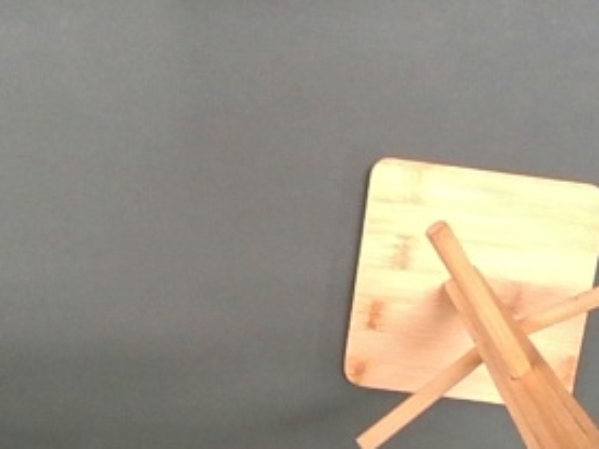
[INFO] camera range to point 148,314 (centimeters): 59
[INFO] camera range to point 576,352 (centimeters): 58
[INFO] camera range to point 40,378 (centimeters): 60
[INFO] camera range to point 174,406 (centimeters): 60
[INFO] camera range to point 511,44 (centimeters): 55
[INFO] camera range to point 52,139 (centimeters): 58
